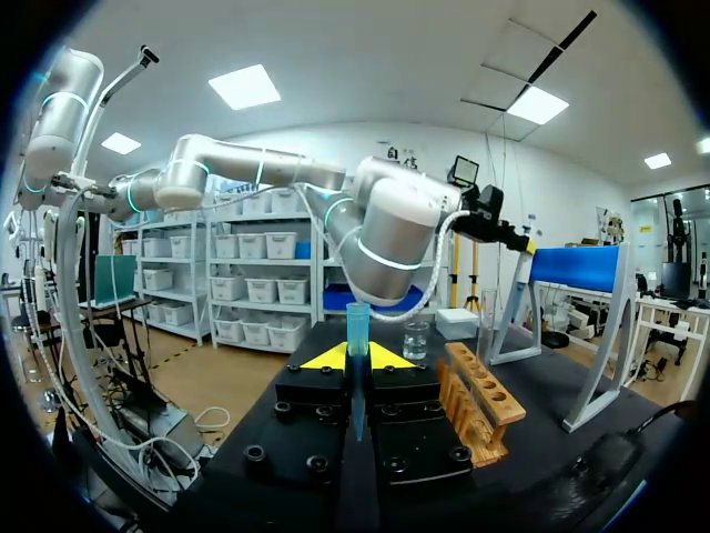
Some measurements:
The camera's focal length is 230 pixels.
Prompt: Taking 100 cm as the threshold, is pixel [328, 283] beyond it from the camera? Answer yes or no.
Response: yes

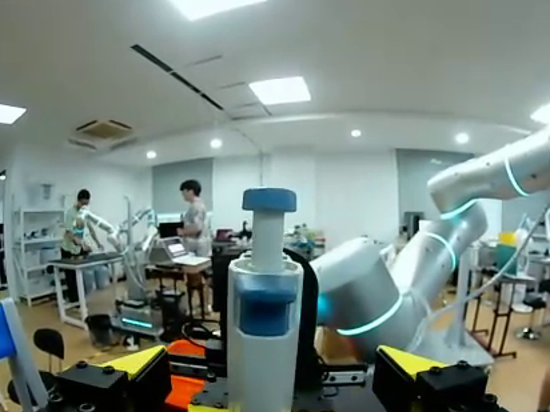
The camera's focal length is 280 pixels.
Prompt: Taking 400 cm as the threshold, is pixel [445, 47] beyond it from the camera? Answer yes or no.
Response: no

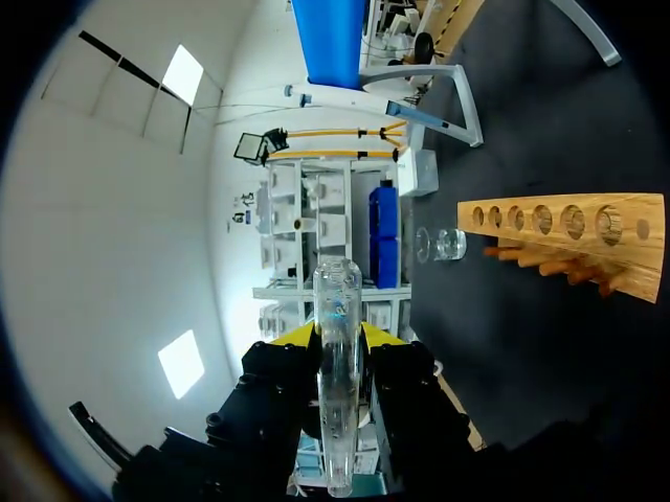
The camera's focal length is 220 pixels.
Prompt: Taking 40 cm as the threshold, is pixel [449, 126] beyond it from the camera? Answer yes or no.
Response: no

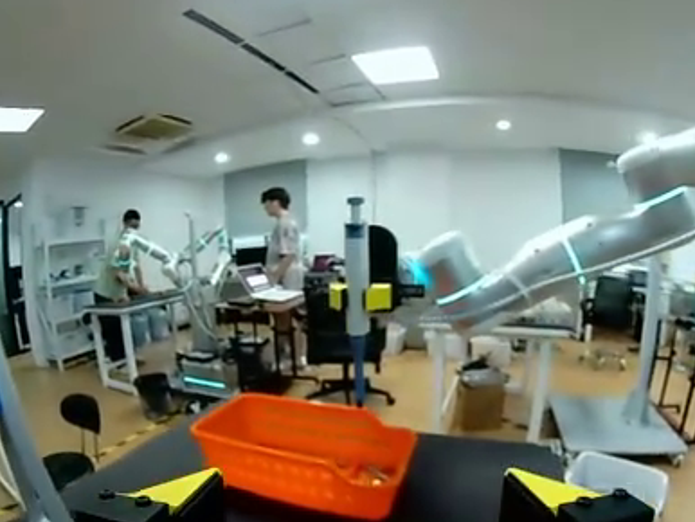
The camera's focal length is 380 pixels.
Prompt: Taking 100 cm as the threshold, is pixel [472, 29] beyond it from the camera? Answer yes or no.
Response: yes

